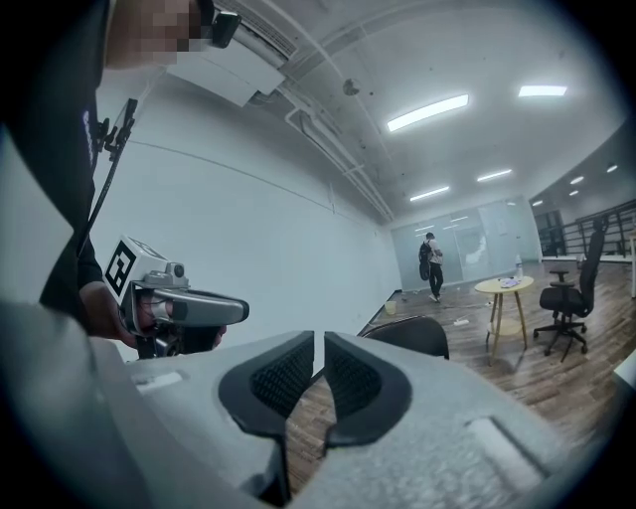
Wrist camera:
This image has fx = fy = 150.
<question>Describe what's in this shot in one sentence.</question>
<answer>A fisheye view over a pair of black gripper fingers shows a mostly empty room with a wood-look floor, a small round table, a black office chair, a person standing in the background and someone at the left holding a handheld device.</answer>
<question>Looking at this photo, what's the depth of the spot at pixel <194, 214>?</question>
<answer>Around 0.80 m.</answer>
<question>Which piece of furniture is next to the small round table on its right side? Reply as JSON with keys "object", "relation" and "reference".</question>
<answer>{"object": "black office chair", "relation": "next to", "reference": "small round table"}</answer>
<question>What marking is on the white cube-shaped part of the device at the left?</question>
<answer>It has a black and white square fiducial-style tag on it.</answer>
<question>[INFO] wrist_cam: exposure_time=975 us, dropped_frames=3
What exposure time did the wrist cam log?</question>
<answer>975 us</answer>
